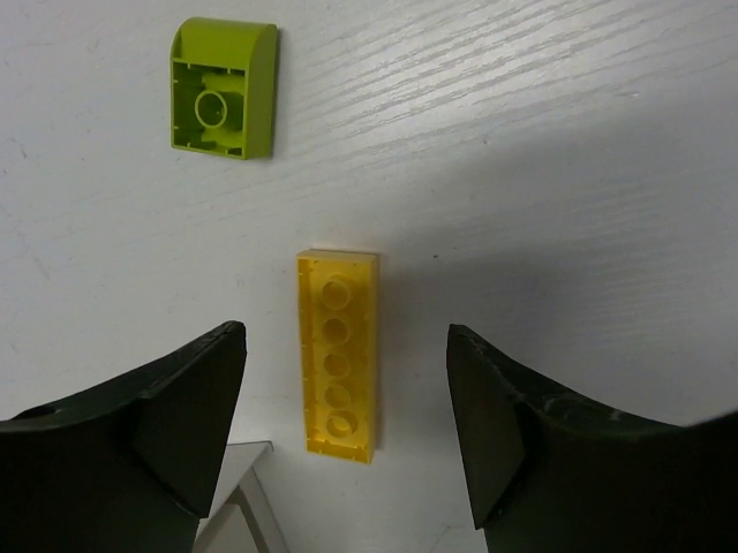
estimated depth of point (641, 139): 147mm.
estimated depth of point (593, 278): 164mm.
estimated depth of point (400, 225): 178mm.
estimated depth of point (133, 95): 193mm.
